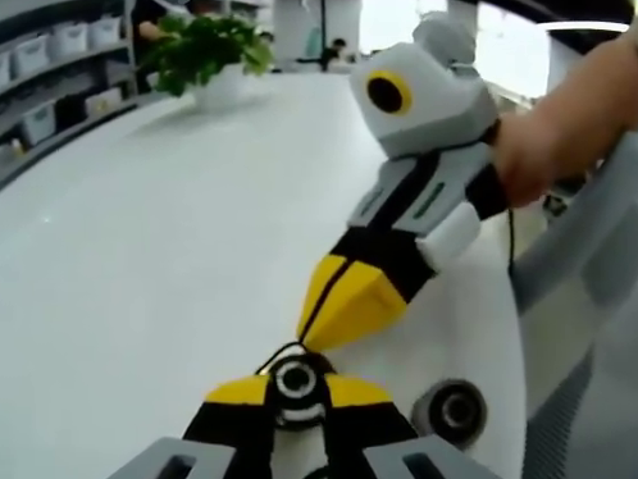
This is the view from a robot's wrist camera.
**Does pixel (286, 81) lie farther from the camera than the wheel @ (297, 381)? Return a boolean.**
true

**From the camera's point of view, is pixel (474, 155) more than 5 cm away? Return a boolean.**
true

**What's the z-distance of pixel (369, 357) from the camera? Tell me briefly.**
The distance between the lens and pixel (369, 357) is 15.0 cm.

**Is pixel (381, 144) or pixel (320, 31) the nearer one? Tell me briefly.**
From the camera's viewpoint, the closer of pixel (381, 144) and pixel (320, 31) is pixel (381, 144).

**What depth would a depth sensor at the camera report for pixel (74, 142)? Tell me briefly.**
The range from the camera to pixel (74, 142) is 62.6 cm.

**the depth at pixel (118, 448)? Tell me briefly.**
The depth of pixel (118, 448) is 8.6 cm.

